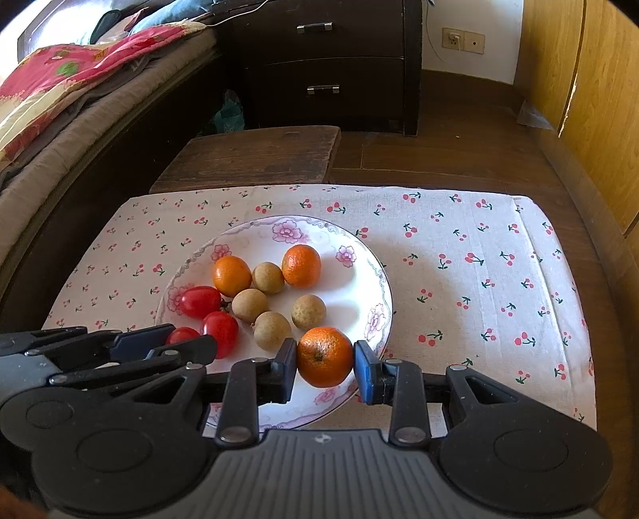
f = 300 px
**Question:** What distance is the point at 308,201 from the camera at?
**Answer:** 31.3cm from the camera.

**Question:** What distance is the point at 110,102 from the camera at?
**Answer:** 35.3cm from the camera.

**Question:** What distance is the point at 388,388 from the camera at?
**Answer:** 9.5cm from the camera.

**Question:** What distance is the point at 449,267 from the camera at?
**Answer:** 24.6cm from the camera.

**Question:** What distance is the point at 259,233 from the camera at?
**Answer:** 26.7cm from the camera.

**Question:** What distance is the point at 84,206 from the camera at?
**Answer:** 35.1cm from the camera.

